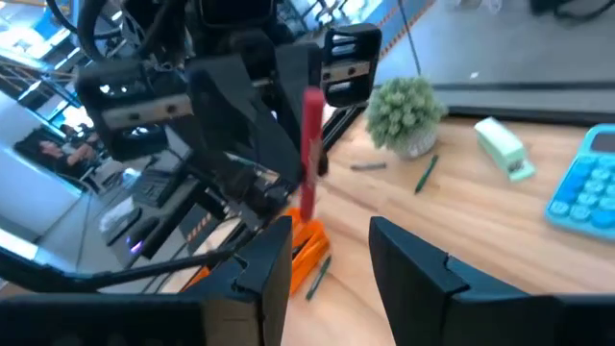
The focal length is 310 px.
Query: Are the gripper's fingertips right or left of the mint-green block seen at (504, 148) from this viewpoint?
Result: left
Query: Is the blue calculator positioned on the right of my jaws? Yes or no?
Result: yes
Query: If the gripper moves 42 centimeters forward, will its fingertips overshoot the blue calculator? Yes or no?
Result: yes
